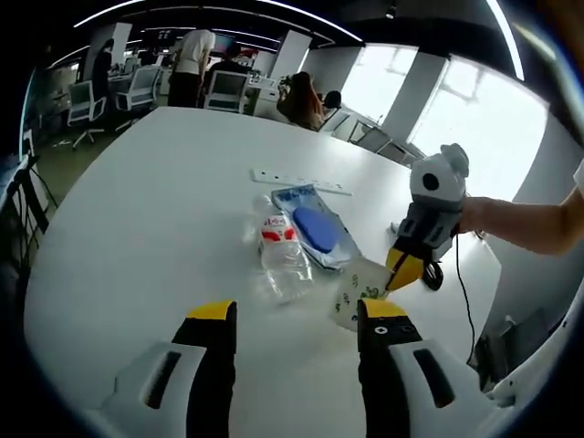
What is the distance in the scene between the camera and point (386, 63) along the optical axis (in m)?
2.547

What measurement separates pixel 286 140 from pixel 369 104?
3.388m

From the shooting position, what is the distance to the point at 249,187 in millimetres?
403

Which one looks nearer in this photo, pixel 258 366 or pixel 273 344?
pixel 258 366

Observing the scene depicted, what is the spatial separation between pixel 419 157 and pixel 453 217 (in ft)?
8.846

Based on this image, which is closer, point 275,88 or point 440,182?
point 440,182

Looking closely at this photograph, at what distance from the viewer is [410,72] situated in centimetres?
207.1

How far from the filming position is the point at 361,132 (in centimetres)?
286.3

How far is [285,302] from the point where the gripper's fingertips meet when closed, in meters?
0.134

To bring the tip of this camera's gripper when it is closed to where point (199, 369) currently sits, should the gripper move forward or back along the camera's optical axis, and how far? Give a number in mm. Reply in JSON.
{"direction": "back", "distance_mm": 80}

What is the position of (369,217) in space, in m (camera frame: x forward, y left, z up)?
(0.496, -0.195, 0.000)

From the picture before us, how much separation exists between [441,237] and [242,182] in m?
0.386

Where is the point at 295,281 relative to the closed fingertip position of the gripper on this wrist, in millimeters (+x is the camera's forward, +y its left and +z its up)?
(113, 0, -31)

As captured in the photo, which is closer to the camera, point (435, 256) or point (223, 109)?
point (435, 256)

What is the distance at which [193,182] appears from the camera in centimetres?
35.2

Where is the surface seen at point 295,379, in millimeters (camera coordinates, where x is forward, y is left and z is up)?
(164, 2, -186)

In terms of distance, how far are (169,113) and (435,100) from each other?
3.127 meters

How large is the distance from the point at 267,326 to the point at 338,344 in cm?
10.0

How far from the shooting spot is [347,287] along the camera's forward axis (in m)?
0.212

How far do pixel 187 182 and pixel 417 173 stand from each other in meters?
0.403

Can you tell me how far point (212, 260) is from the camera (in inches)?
9.70

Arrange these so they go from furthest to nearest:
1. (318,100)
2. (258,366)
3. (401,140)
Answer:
(401,140) → (318,100) → (258,366)

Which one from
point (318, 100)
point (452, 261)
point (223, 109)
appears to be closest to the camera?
point (452, 261)

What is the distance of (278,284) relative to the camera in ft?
0.779

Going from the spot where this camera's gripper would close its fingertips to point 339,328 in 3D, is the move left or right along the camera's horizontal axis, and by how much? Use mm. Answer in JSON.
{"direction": "right", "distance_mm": 63}

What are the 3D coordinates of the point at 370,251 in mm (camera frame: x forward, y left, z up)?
(389, -159, -73)

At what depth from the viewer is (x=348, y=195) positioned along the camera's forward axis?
545mm
